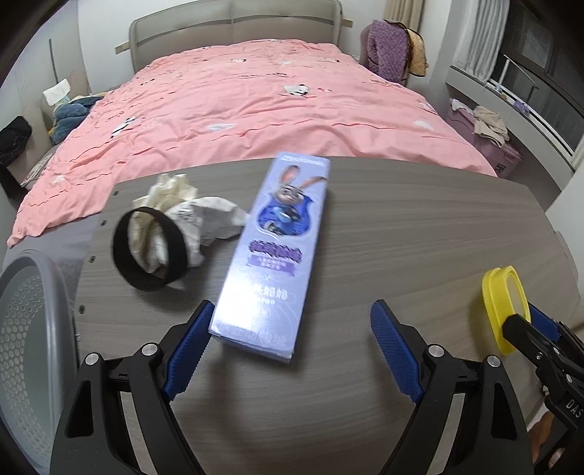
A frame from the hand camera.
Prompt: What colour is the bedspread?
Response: Pink

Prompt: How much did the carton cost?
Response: I can't tell the carton's price from the photo.

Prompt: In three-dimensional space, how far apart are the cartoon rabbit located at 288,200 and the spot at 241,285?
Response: 0.06 meters.

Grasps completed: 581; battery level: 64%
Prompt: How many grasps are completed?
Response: 581 grasps have been completed.

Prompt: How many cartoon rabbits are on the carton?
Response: One

